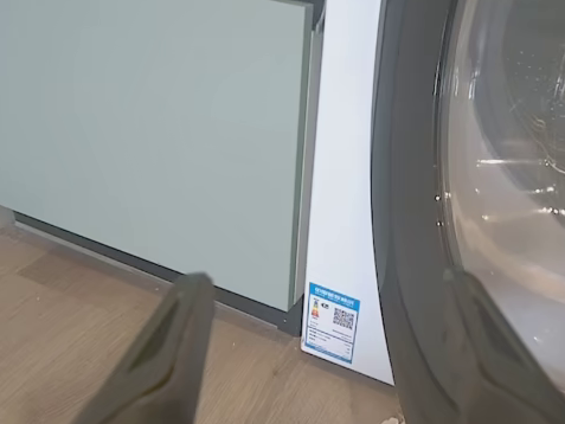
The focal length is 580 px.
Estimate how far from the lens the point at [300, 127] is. 60.5 cm.
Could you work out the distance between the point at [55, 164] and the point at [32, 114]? 7.2 cm.
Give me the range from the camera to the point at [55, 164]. 83.7 cm.
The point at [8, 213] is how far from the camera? 107.9 cm.
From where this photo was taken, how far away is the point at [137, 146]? 73.9 cm.
